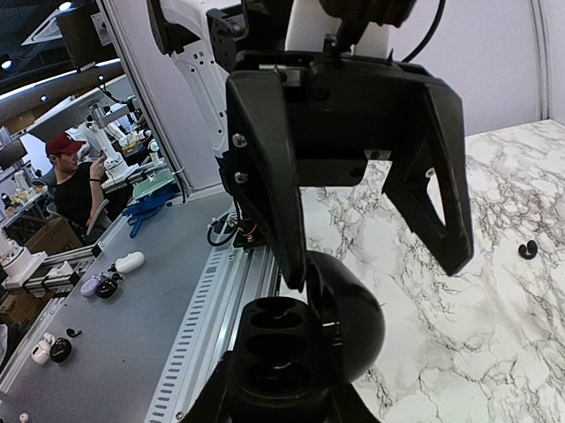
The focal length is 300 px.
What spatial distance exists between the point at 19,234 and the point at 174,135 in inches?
109.86

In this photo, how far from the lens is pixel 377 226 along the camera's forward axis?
448 mm

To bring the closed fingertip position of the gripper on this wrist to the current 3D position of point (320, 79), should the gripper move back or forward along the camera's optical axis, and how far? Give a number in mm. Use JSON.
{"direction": "forward", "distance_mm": 25}

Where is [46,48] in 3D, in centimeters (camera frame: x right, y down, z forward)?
(-378.0, -267.1, 353.9)

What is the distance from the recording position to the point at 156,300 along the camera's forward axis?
46.7cm

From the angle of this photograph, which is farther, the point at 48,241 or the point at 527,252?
the point at 48,241

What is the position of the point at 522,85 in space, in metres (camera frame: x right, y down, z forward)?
(0.643, -0.322, 0.564)

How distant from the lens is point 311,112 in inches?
5.35

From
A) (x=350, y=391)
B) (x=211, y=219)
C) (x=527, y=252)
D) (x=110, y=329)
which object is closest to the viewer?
(x=350, y=391)

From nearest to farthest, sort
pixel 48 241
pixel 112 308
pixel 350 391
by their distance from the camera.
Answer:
1. pixel 350 391
2. pixel 112 308
3. pixel 48 241

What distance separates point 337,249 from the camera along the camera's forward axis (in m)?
0.434

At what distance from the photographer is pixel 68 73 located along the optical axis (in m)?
4.010

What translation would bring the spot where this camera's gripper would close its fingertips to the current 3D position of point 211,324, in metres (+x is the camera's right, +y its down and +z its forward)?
(-0.087, 0.104, 0.293)

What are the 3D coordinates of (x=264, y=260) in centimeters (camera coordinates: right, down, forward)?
(-1.7, 8.0, 47.3)

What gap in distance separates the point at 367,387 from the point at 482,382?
0.110 m

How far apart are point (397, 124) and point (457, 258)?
0.240ft

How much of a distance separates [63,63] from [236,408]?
228.00 inches

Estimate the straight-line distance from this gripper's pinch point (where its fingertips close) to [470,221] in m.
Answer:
0.087

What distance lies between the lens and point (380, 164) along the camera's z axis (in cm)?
61.6

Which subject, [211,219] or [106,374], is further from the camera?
[211,219]

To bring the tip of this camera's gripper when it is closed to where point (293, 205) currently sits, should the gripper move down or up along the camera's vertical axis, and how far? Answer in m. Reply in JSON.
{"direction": "up", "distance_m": 0.053}

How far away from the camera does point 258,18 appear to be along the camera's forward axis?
0.196m

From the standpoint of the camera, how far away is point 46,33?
9.354ft

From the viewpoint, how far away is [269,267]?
453 millimetres

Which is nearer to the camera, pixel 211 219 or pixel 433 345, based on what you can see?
pixel 433 345

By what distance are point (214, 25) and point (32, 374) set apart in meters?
0.619

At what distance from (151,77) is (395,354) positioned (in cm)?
75.6
